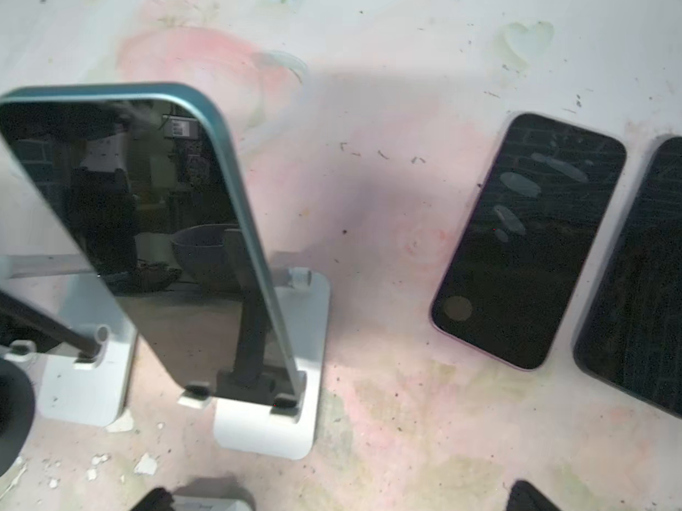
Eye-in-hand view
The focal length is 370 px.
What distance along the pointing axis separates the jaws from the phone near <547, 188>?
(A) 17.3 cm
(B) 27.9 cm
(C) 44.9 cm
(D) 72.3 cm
(A)
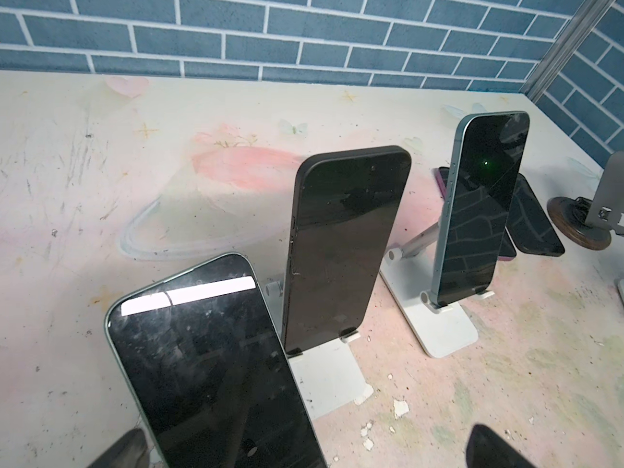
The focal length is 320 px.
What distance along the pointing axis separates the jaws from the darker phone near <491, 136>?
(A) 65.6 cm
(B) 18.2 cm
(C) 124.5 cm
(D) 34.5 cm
(B)
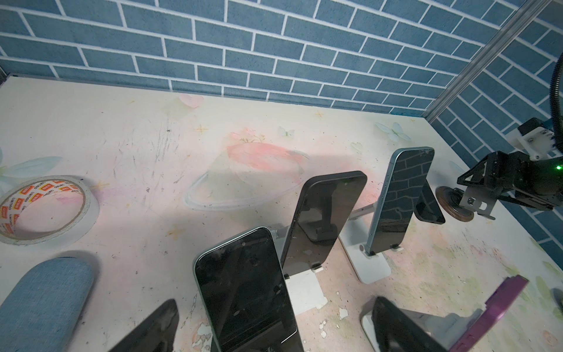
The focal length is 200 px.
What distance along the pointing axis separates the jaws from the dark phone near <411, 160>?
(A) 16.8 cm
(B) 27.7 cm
(A)
